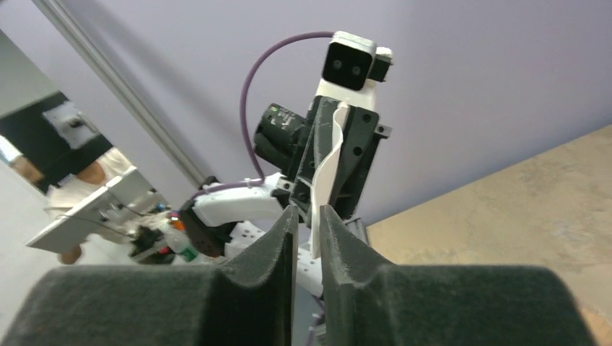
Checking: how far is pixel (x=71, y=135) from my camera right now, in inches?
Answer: Approximately 37.1in
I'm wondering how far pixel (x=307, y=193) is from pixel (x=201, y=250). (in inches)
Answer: Approximately 14.8in
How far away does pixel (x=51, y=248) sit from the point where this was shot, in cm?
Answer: Approximately 109.4cm
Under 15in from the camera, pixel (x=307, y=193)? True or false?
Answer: True
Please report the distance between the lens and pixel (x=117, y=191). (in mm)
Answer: Approximately 1125mm
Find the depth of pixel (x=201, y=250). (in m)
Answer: Approximately 0.579m
